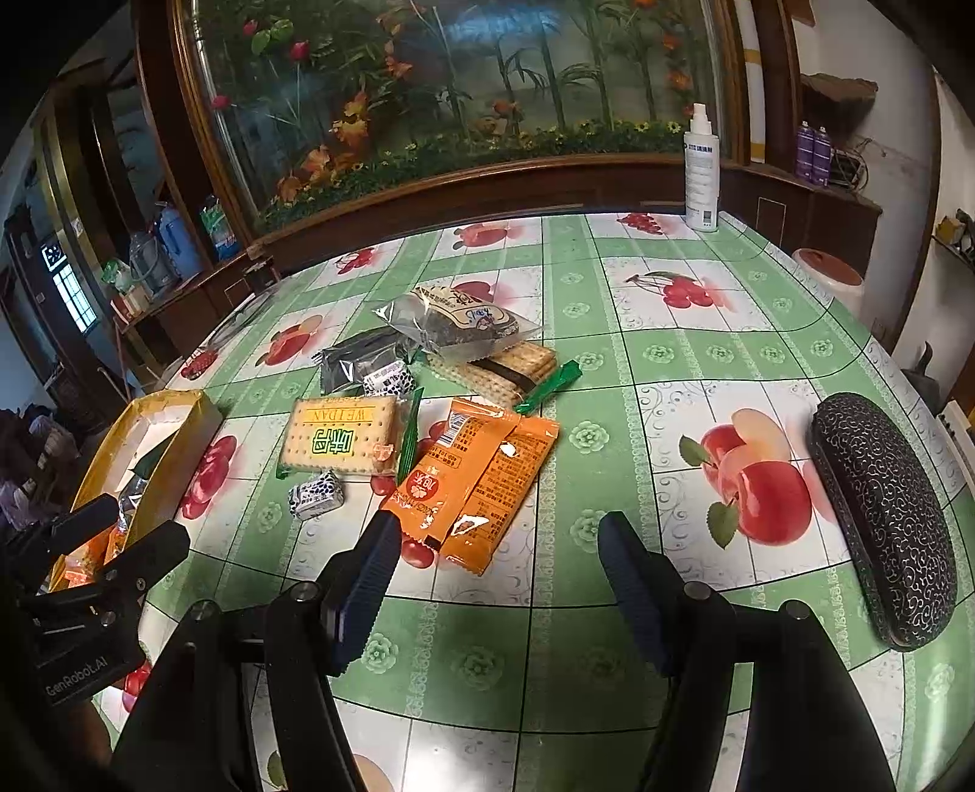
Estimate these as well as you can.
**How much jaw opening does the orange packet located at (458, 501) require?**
Approximately 2.2 inches

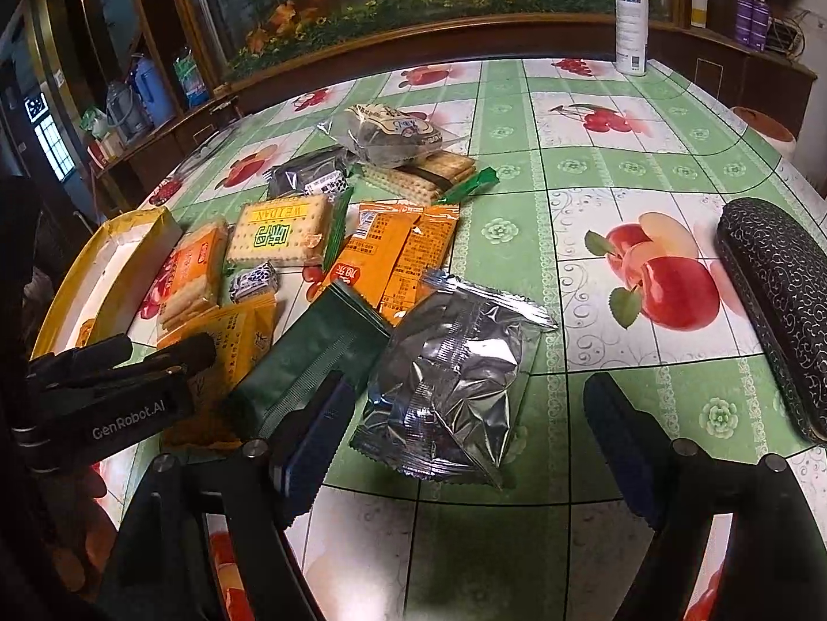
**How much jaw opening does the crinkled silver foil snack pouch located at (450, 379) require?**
Approximately 2.4 inches

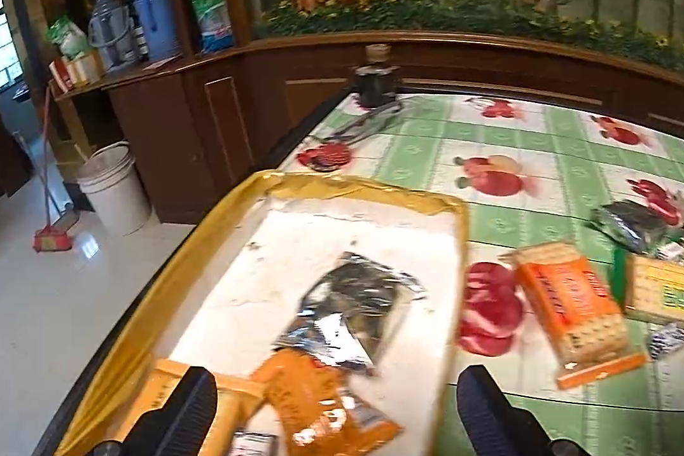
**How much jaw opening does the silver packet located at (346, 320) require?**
Approximately 2.3 inches

